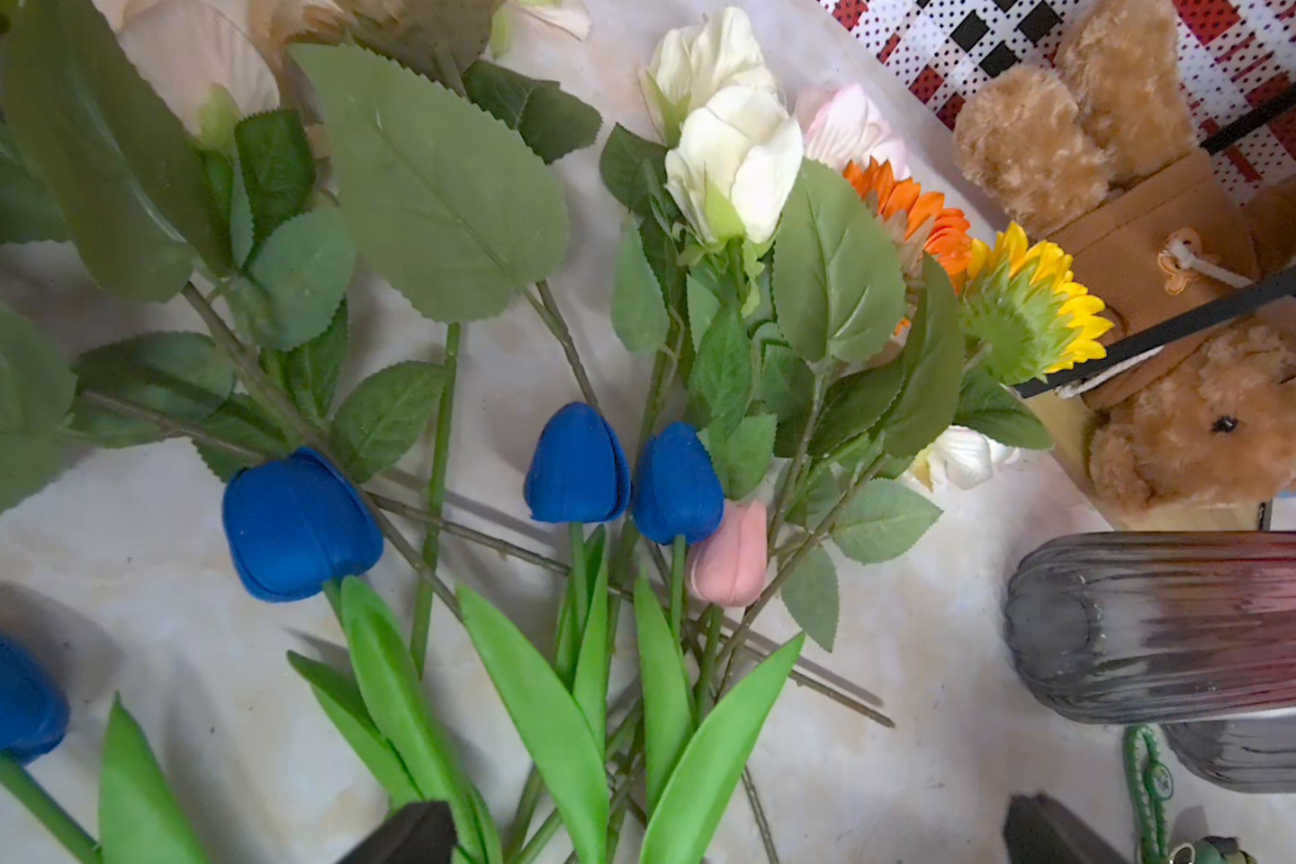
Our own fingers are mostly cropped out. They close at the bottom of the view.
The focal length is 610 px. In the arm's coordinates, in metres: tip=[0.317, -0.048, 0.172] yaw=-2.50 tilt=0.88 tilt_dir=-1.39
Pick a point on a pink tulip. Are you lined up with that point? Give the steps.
Pink tulip: pixel (726, 568)
Going straight down, the gripper lands at: (545, 754)
Offset right in the image ~ 0.064 m
Offset up in the image ~ 0.062 m
Image right, in the arm's axes = (cos(yaw), sin(yaw)) = (cos(-2.50), sin(-2.50)) = (-0.801, -0.598)
Image up, in the arm's axes = (-sin(yaw), cos(yaw)) = (0.598, -0.801)
Move = offset right * image right + offset up * image up = 0.064 * (-0.801, -0.598) + 0.062 * (0.598, -0.801) = (-0.014, -0.088) m
Target = tip + move = (0.317, -0.048) + (-0.014, -0.088) = (0.303, -0.136) m
Length of the move = sqrt((-0.014)**2 + (-0.088)**2) = 0.089 m
Lined up (within 0.02 m)? 0.089 >= 0.02, so no
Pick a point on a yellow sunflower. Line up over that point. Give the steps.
Yellow sunflower: pixel (1032, 312)
Going straight down, the gripper lands at: (545, 754)
Offset right in the image ~ 0.218 m
Offset up in the image ~ 0.190 m
Image right, in the arm's axes = (cos(yaw), sin(yaw)) = (cos(-2.50), sin(-2.50)) = (-0.801, -0.598)
Image up, in the arm's axes = (-sin(yaw), cos(yaw)) = (0.598, -0.801)
Move = offset right * image right + offset up * image up = 0.218 * (-0.801, -0.598) + 0.190 * (0.598, -0.801) = (-0.061, -0.283) m
Target = tip + move = (0.317, -0.048) + (-0.061, -0.283) = (0.256, -0.331) m
Length of the move = sqrt((-0.061)**2 + (-0.283)**2) = 0.289 m
Lined up to begin with (within 0.02 m)? 0.289 >= 0.02, so no
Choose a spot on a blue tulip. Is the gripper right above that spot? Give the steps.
Blue tulip: pixel (300, 523)
Going straight down, the gripper lands at: (545, 754)
Offset right in the image ~ -0.078 m
Offset up in the image ~ 0.063 m
Image right, in the arm's axes = (cos(yaw), sin(yaw)) = (cos(-2.50), sin(-2.50)) = (-0.801, -0.598)
Image up, in the arm's axes = (-sin(yaw), cos(yaw)) = (0.598, -0.801)
Move = offset right * image right + offset up * image up = -0.078 * (-0.801, -0.598) + 0.063 * (0.598, -0.801) = (0.100, -0.004) m
Target = tip + move = (0.317, -0.048) + (0.100, -0.004) = (0.417, -0.052) m
Length of the move = sqrt(0.100**2 + (-0.004)**2) = 0.100 m
Lined up (within 0.02 m)? 0.100 >= 0.02, so no
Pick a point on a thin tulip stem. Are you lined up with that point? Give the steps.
Thin tulip stem: pixel (12, 778)
Going straight down, the gripper lands at: (545, 754)
Offset right in the image ~ -0.136 m
Offset up in the image ~ -0.001 m
Image right, in the arm's axes = (cos(yaw), sin(yaw)) = (cos(-2.50), sin(-2.50)) = (-0.801, -0.598)
Image up, in the arm's axes = (-sin(yaw), cos(yaw)) = (0.598, -0.801)
Move = offset right * image right + offset up * image up = -0.136 * (-0.801, -0.598) + (-0.001) * (0.598, -0.801) = (0.108, 0.082) m
Target = tip + move = (0.317, -0.048) + (0.108, 0.082) = (0.425, 0.034) m
Length of the move = sqrt(0.108**2 + 0.082**2) = 0.136 m
Lined up (within 0.02 m)? 0.136 >= 0.02, so no
